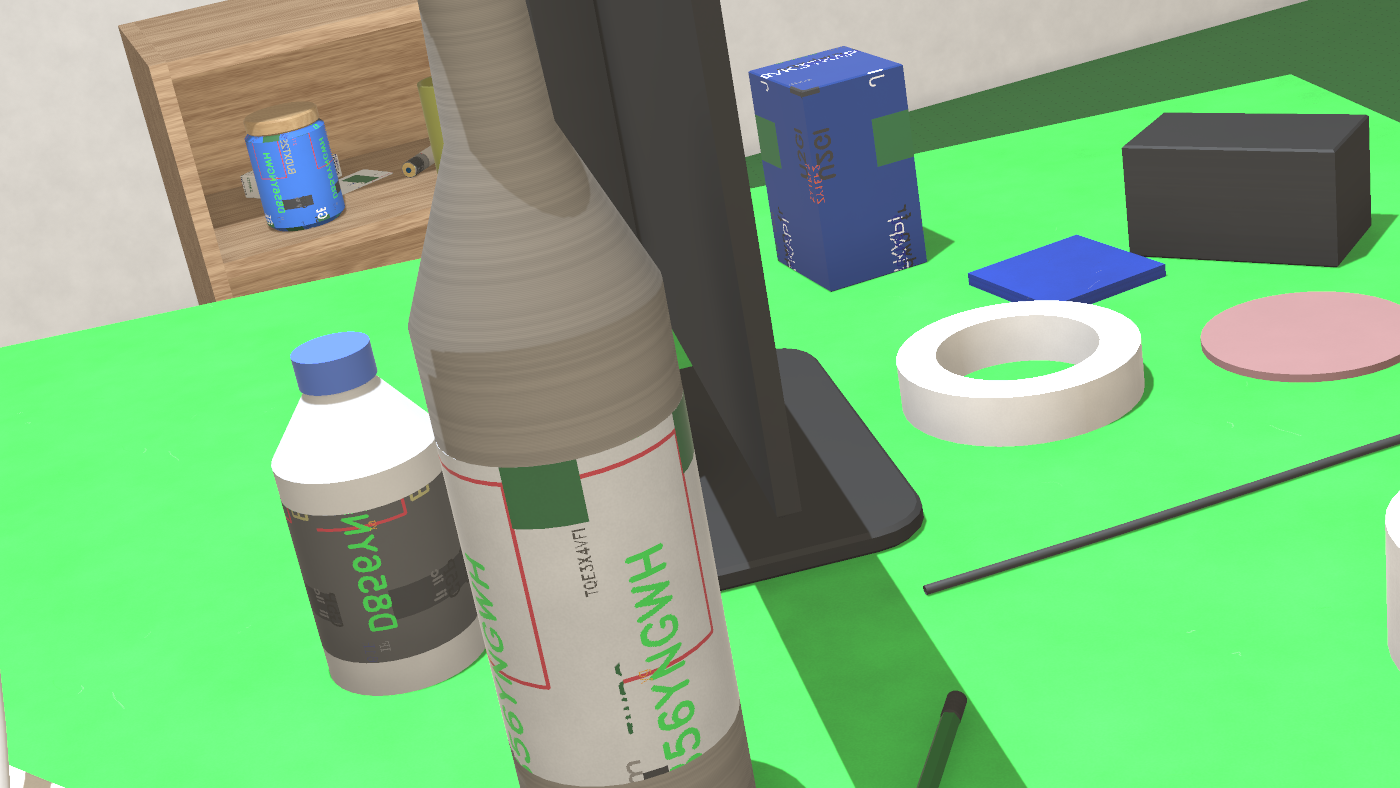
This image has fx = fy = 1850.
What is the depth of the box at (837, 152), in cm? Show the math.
Physical size ≈ 13.3 cm
Opposite edges: (822, 51), (858, 282)
Apparent size = √((858 - 822)² + (282 - 51)²) = 234 px
Depth = focal length · physical size / apparent size = 1850 · 13.3 / 234 = 105.1 cm
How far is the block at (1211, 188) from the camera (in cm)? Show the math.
Physical size ≈ 12.5 cm
Opposite edges: (1125, 188), (1370, 190)
Apparent size = √((1370 - 1125)² + (190 - 188)²) = 245 px
Depth = focal length · physical size / apparent size = 1850 · 12.5 / 245 = 94.4 cm
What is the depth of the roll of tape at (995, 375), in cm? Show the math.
Physical size ≈ 11.0 cm
Opposite edges: (900, 387), (1142, 359)
Apparent size = √((1142 - 900)² + (387 - 359)²) = 244 px
Depth = focal length · physical size / apparent size = 1850 · 11.0 / 244 = 83.4 cm
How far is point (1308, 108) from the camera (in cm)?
120.0
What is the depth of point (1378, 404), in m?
0.802
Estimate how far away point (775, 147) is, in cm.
104.8
